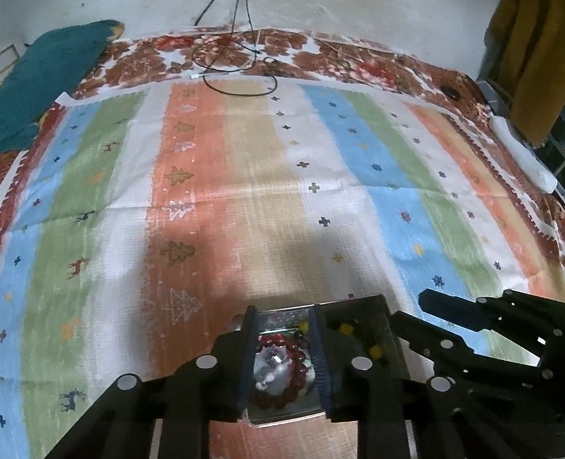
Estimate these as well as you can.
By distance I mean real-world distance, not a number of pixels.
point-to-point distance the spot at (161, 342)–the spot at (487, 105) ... 54.8 inches
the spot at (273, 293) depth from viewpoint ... 11.0 inches
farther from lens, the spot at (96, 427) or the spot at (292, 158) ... the spot at (292, 158)
